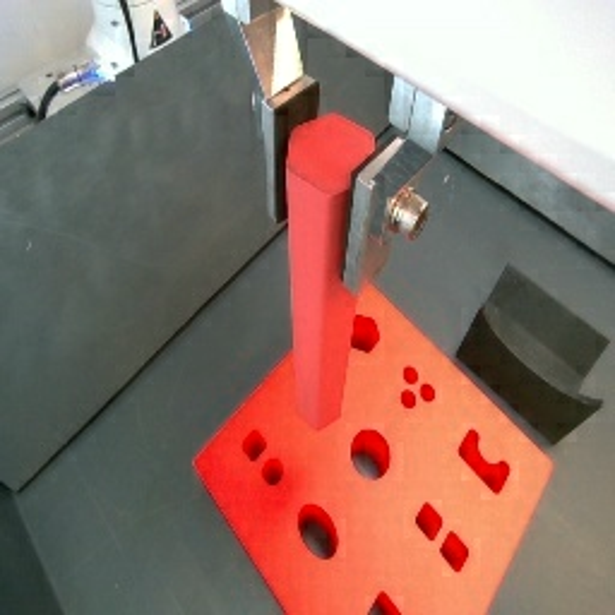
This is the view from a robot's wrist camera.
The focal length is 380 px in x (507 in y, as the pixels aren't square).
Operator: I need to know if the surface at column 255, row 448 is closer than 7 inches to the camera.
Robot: No
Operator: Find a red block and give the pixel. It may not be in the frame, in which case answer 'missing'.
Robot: column 385, row 469
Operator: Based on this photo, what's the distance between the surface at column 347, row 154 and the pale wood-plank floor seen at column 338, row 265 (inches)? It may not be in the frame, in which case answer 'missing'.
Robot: missing
